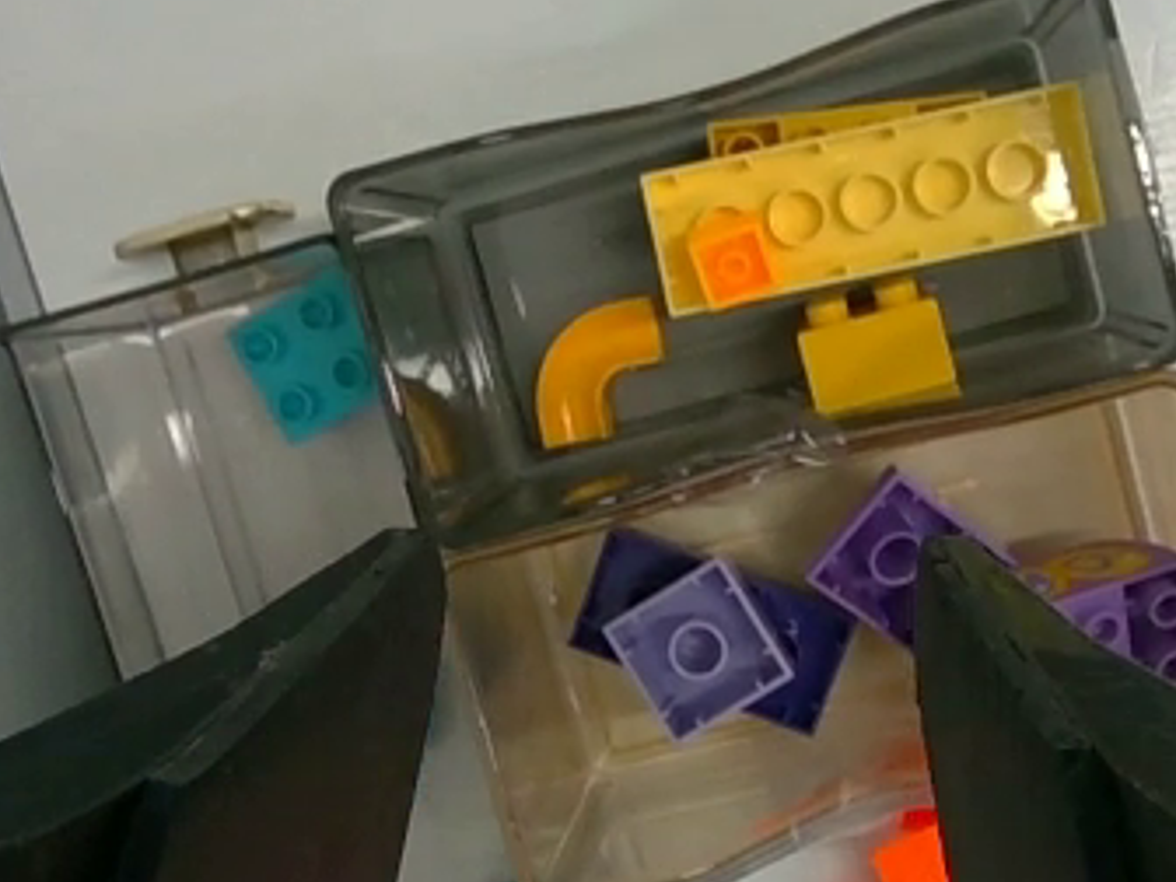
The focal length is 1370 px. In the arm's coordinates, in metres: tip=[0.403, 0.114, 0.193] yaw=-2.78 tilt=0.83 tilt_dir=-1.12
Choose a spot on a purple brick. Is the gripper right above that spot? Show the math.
Purple brick: at (701, 652)
Going straight down, the gripper lands at: (761, 442)
Gap right in the image: about -0.014 m
Gap up in the image: about -0.048 m
Image right, in the arm's axes = (cos(yaw), sin(yaw)) = (cos(-2.78), sin(-2.78)) = (-0.935, -0.354)
Image up, in the arm's axes = (-sin(yaw), cos(yaw)) = (0.354, -0.935)
Move = gap right * image right + gap up * image up = -0.014 * (-0.935, -0.354) + (-0.048) * (0.354, -0.935) = (-0.004, 0.050) m
Goal = tip + move = (0.403, 0.114) + (-0.004, 0.050) = (0.399, 0.164) m
Length of the move = sqrt((-0.004)^2 + 0.050^2) = 0.050 m
Lined up (within 0.02 m)? 0.050 >= 0.02, so no
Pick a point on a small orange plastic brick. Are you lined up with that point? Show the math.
Small orange plastic brick: at (726, 243)
Going straight down, the gripper lands at: (761, 442)
Gap right in the image: about -0.007 m
Gap up in the image: about 0.042 m
Image right, in the arm's axes = (cos(yaw), sin(yaw)) = (cos(-2.78), sin(-2.78)) = (-0.935, -0.354)
Image up, in the arm's axes = (-sin(yaw), cos(yaw)) = (0.354, -0.935)
Move = gap right * image right + gap up * image up = -0.007 * (-0.935, -0.354) + 0.042 * (0.354, -0.935) = (0.021, -0.037) m
Goal = tip + move = (0.403, 0.114) + (0.021, -0.037) = (0.424, 0.077) m
Length of the move = sqrt(0.021^2 + (-0.037)^2) = 0.043 m
Lined up (within 0.02 m)? 0.043 >= 0.02, so no
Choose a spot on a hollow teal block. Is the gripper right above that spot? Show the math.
Hollow teal block: at (306, 355)
Going straight down, the gripper lands at: (761, 442)
Gap right in the image: about -0.110 m
Gap up in the image: about 0.018 m
Image right, in the arm's axes = (cos(yaw), sin(yaw)) = (cos(-2.78), sin(-2.78)) = (-0.935, -0.354)
Image up, in the arm's axes = (-sin(yaw), cos(yaw)) = (0.354, -0.935)
Move = gap right * image right + gap up * image up = -0.110 * (-0.935, -0.354) + 0.018 * (0.354, -0.935) = (0.109, 0.022) m
Goal = tip + move = (0.403, 0.114) + (0.109, 0.022) = (0.512, 0.136) m
Length of the move = sqrt(0.109^2 + 0.022^2) = 0.111 m
Lined up (within 0.02 m)? 0.111 >= 0.02, so no
